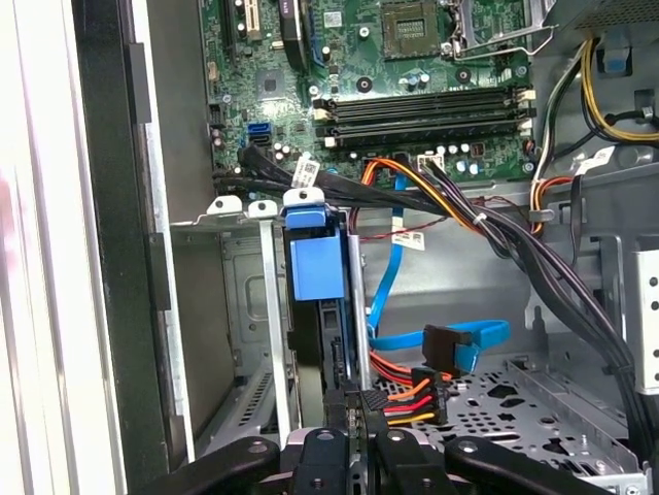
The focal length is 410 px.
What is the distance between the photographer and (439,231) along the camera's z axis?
0.331 m

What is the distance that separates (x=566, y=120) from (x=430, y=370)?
24.6 centimetres

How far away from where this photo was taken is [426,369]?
0.189m

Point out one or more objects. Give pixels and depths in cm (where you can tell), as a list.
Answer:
- thin blue cable (381,299)
- disk (314,270): 17.6 cm

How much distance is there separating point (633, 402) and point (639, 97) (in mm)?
248

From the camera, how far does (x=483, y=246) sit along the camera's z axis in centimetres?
33.1

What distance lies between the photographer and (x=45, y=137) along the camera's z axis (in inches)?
13.33

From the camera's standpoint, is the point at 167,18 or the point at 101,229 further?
the point at 167,18

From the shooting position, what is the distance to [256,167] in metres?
0.263

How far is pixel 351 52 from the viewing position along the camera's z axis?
0.310 m

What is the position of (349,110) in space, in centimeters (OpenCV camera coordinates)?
(1.7, -10.5, 30.5)

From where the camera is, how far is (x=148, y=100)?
6.46 inches

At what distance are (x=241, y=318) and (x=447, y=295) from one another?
6.63 inches

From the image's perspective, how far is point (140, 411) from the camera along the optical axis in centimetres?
16.4

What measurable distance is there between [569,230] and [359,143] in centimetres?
15.2

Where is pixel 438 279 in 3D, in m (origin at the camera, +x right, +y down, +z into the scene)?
(0.090, 0.023, 0.332)

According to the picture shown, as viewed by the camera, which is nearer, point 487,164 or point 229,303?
point 487,164

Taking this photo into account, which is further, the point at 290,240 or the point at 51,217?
the point at 51,217
